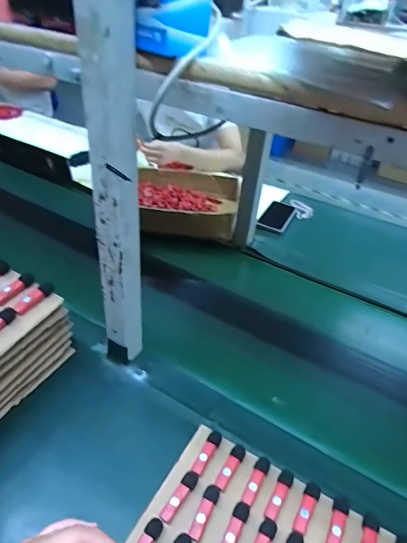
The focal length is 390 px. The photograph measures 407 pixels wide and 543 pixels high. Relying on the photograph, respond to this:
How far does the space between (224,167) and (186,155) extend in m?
0.17

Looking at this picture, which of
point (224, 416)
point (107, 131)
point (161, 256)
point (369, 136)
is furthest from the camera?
point (161, 256)

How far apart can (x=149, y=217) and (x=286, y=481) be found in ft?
2.05

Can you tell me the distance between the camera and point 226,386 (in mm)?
618

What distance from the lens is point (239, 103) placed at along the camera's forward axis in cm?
37.9

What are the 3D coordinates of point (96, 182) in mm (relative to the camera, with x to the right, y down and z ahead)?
(-125, -103, 456)

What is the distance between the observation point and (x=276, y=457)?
0.52 meters

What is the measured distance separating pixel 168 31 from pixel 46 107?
1.77m

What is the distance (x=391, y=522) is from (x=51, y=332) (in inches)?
20.79

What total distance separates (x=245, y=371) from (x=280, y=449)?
6.31 inches

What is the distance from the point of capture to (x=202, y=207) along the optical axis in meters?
1.08

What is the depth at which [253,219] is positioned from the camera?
92.1 cm

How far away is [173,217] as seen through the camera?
0.92 m

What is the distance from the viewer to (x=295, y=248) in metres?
1.03

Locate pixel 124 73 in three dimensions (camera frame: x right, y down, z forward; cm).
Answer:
(-7.8, -19.5, 39.6)

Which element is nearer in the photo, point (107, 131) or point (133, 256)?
point (107, 131)

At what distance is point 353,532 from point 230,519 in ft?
0.49

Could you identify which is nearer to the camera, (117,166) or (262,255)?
(117,166)

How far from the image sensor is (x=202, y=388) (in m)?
0.60

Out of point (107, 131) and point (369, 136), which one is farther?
point (107, 131)

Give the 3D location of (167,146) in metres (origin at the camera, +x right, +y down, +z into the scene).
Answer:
(-0.112, -0.378, 1.206)

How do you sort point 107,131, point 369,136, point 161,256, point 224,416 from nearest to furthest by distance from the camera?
point 369,136 → point 107,131 → point 224,416 → point 161,256

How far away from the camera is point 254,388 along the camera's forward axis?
632 millimetres
